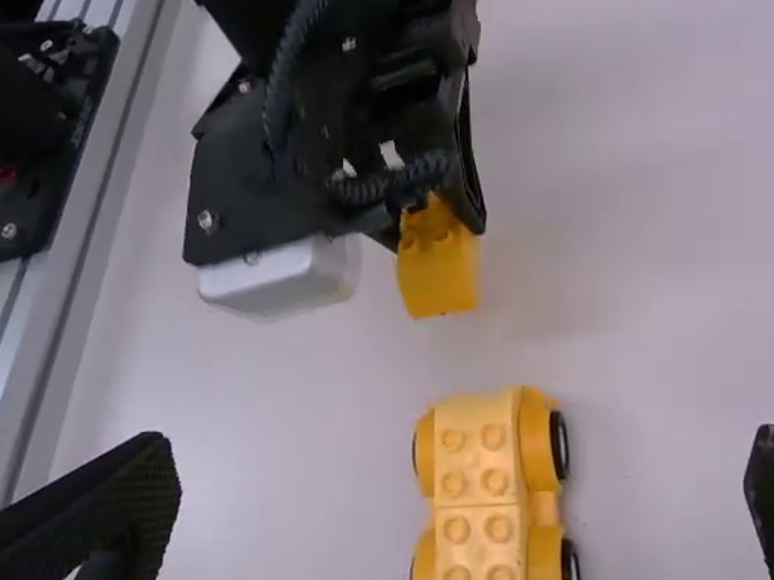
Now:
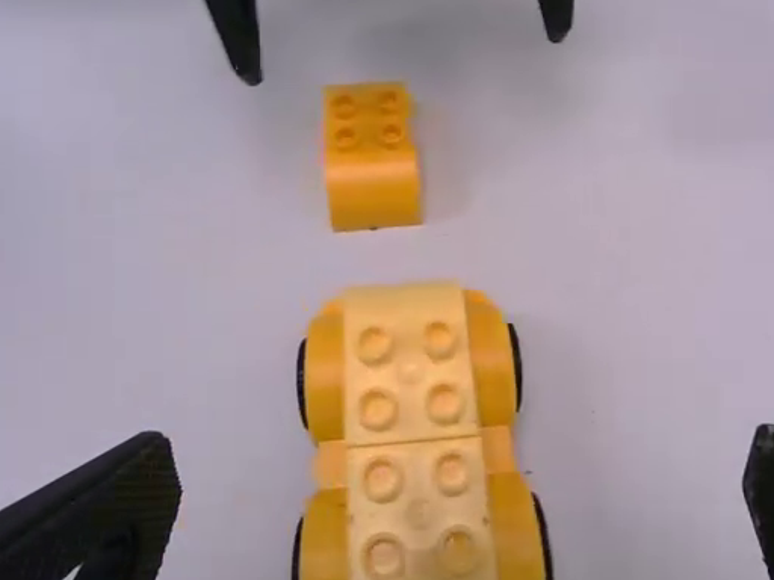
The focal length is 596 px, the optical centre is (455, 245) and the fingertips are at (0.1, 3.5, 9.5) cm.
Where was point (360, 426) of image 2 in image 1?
[442, 494]
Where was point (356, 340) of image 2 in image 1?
[440, 437]
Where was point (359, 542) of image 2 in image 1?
[441, 570]
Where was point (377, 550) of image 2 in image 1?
[452, 575]
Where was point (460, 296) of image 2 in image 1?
[508, 405]
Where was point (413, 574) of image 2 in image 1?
out of view
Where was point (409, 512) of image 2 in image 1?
[471, 552]
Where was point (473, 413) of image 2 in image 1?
[514, 487]
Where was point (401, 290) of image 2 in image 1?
[471, 398]
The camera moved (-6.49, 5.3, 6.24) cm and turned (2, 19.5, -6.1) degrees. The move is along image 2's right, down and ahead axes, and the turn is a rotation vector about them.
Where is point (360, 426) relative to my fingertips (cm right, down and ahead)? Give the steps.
Same point in image 1: (442, 494)
Lens distortion: small
Corrected for the turn = (442, 494) rotated by (-2, -19.5, 6.1) degrees = (196, 525)
Disparity in x = 196 - 360 = -164 px
Pixels from centre = 196 - 455 = -259 px
Depth = (focal length · move right - pixels from centre · move ahead) / disparity = (596 · (-6.49) - (-259) · 6.24) / (-164) = (-3868.04 - (-1616.16)) / (-164) = -2251.88 / (-164) = 13.7 cm
Right of the camera = (x - centre x) · depth / focal length = (360 - 455) · 13.7 / 596 = -2.2 cm
Down from the camera = (y - centre y) · depth / focal length = (426 - 245) · 13.7 / 596 = 4.2 cm
Offset = (right, down, depth) - fingertips = (-2.2, 4.2, 13.7) - (0.1, 3.5, 9.5) = (-2.3, 0.7, 4.2) cm
Between the fingers? no
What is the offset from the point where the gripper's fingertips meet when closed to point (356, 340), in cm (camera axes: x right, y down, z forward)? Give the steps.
Same point in image 1: (440, 437)
Lens distortion: small
Corrected for the turn = (440, 437) rotated by (-2, -19.5, 6.1) degrees = (201, 462)
Disparity in x = 201 - 356 = -155 px
Pixels from centre = 201 - 455 = -254 px
Depth = (focal length · move right - pixels from centre · move ahead) / disparity = (596 · (-6.49) - (-254) · 6.24) / (-155) = (-3868.04 - (-1584.96)) / (-155) = -2283.08 / (-155) = 14.7 cm
Right of the camera = (x - centre x) · depth / focal length = (356 - 455) · 14.7 / 596 = -2.4 cm
Down from the camera = (y - centre y) · depth / focal length = (340 - 245) · 14.7 / 596 = 2.3 cm
Offset = (right, down, depth) - fingertips = (-2.4, 2.3, 14.7) - (0.1, 3.5, 9.5) = (-2.5, -1.2, 5.2) cm
Between the fingers? no
